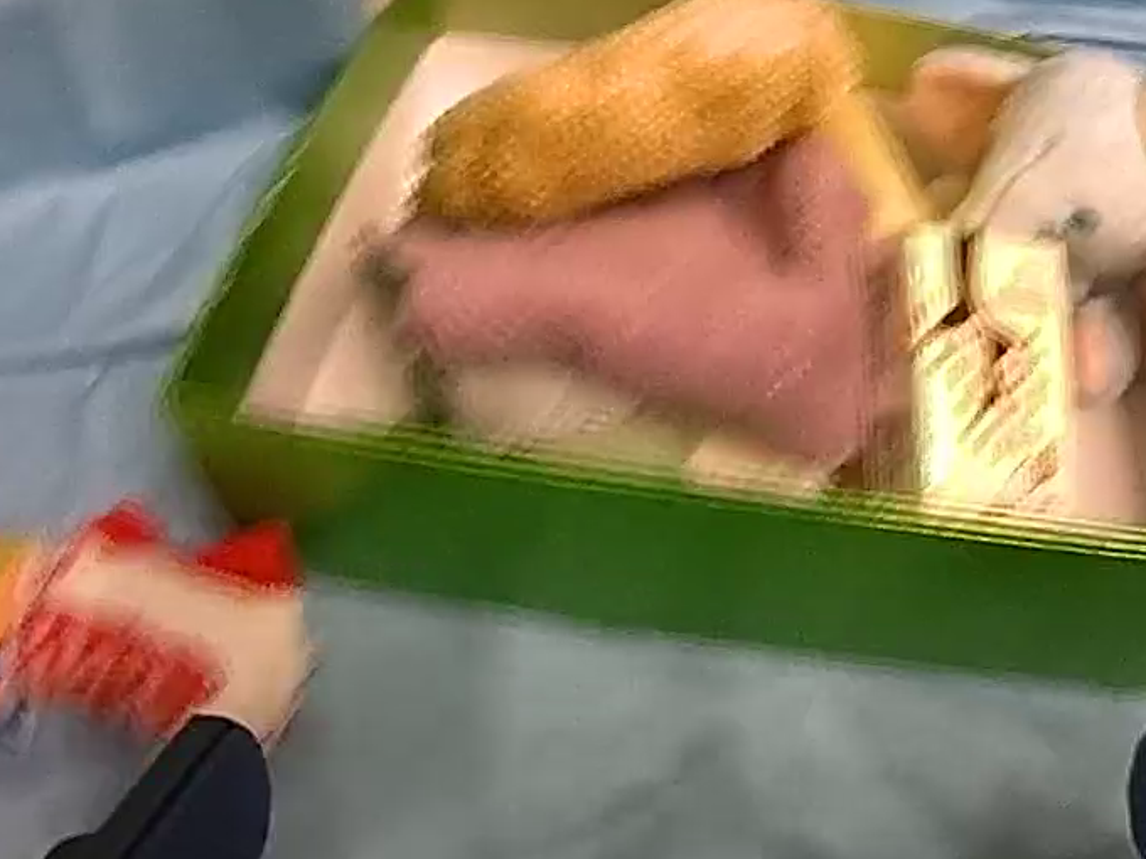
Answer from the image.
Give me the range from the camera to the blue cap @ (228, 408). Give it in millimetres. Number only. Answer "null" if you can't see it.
null

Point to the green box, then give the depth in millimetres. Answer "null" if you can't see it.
(794, 570), 218 mm

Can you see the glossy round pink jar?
No

